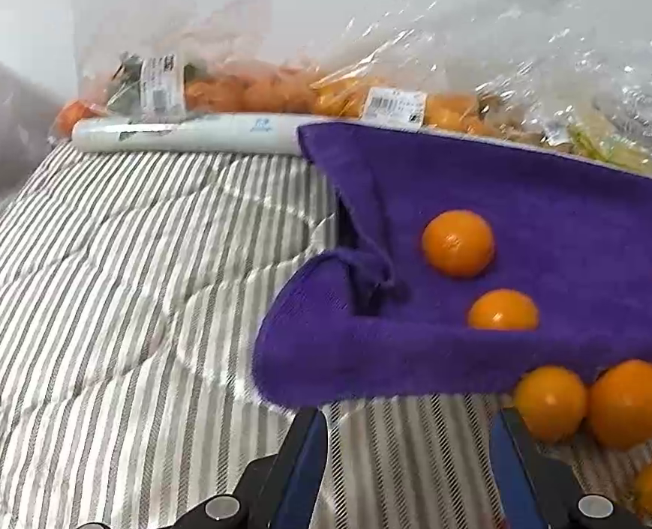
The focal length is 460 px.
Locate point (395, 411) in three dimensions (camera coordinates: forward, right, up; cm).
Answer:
(19.8, 3.0, -6.6)

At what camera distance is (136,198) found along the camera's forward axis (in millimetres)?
318

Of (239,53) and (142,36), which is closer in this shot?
(142,36)

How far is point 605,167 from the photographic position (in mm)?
345

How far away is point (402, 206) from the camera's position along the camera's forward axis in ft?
1.039

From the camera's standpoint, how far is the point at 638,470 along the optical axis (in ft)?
0.551

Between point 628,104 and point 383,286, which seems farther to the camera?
point 628,104

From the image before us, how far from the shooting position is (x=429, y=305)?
24.3 cm

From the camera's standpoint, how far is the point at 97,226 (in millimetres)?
292

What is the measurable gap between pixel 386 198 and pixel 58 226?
23.7 centimetres

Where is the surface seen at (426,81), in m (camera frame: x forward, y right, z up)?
(0.408, 0.090, 0.177)

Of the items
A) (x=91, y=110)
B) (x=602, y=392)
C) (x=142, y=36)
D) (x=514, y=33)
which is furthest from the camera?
(x=514, y=33)

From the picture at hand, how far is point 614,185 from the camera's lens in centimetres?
34.6

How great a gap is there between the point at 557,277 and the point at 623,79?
27.7cm

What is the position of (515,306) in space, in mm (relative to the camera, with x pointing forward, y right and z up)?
(206, 90, -20)

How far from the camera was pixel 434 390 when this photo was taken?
20.2cm

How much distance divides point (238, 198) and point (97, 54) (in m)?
0.177

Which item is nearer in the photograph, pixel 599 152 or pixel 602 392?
pixel 602 392

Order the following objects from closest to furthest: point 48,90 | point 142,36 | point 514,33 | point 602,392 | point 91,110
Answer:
1. point 602,392
2. point 142,36
3. point 91,110
4. point 514,33
5. point 48,90

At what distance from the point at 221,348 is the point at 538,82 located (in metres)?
0.381

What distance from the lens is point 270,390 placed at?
19.3cm

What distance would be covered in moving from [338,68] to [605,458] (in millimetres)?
386

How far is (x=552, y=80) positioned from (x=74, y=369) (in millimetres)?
458
